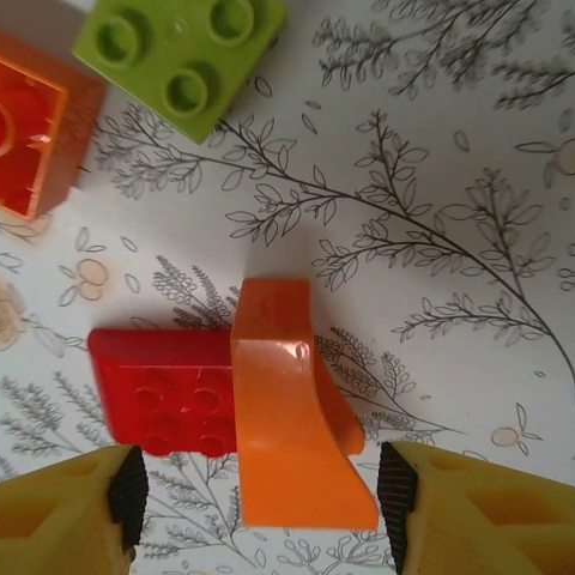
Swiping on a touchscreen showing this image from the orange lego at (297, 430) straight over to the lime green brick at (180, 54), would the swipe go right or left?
left
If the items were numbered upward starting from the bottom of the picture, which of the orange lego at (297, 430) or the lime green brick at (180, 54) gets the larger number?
the lime green brick
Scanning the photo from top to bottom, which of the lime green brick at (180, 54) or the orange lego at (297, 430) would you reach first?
the lime green brick
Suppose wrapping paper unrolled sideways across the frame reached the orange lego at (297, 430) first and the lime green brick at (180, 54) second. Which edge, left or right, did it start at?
right
